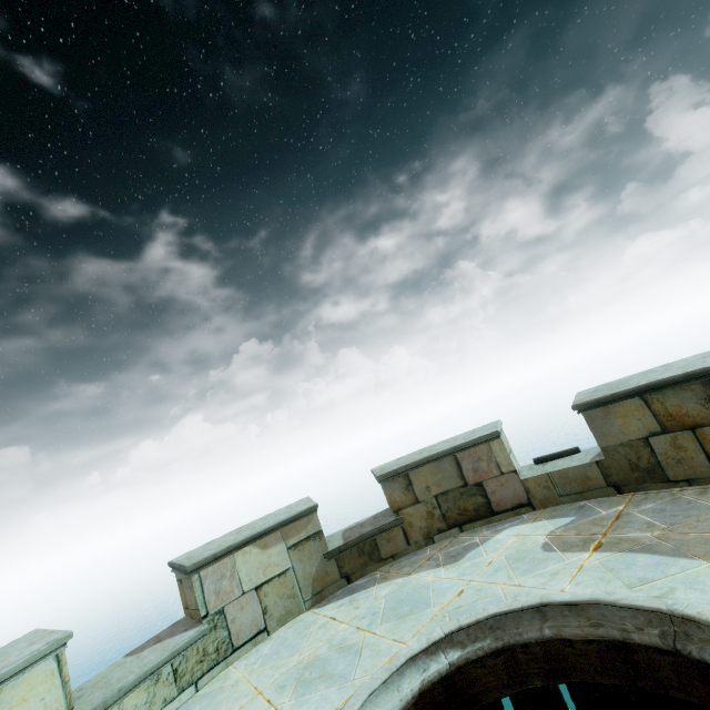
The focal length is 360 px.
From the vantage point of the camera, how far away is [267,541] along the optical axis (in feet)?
19.0

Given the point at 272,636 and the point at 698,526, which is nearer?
the point at 698,526

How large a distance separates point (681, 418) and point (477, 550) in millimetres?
3301

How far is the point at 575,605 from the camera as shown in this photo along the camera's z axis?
3316 mm

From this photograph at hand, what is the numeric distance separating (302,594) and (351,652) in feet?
6.30

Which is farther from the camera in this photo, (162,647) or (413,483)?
(413,483)

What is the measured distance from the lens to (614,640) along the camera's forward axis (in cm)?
310

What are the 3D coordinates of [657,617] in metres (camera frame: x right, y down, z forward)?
(2.44, 2.12, 2.87)

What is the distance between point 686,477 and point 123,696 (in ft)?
24.2

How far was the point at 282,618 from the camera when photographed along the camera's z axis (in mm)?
5480

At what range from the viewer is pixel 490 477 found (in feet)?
20.6

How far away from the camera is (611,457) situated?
5.34 meters

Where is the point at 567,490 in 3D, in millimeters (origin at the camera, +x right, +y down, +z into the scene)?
(3436, 2198, 5742)

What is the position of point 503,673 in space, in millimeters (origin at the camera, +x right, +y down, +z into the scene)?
(1445, 3113, 3465)

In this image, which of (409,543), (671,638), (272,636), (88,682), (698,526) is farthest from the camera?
(409,543)

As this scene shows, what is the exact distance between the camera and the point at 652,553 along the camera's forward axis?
144 inches

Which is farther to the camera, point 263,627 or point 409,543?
point 409,543

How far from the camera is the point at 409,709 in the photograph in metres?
3.27

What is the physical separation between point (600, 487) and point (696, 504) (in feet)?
4.20

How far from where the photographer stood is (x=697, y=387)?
4.44 m

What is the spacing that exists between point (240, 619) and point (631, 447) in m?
6.19

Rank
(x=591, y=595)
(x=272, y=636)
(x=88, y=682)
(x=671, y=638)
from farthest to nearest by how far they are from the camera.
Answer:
(x=272, y=636) > (x=88, y=682) > (x=591, y=595) > (x=671, y=638)

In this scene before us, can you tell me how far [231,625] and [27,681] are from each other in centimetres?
227
